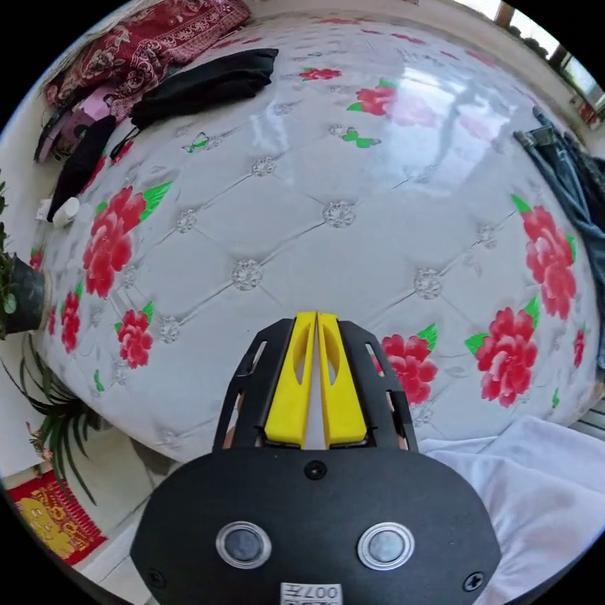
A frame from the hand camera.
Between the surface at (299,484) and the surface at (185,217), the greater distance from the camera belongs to the surface at (185,217).
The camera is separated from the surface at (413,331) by six inches.
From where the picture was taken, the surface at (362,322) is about seven inches away.
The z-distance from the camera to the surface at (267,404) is three inches.
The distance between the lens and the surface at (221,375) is seven inches.
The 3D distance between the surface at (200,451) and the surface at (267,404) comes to eight inches.
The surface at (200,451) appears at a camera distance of seven inches.
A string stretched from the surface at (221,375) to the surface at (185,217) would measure seven inches.
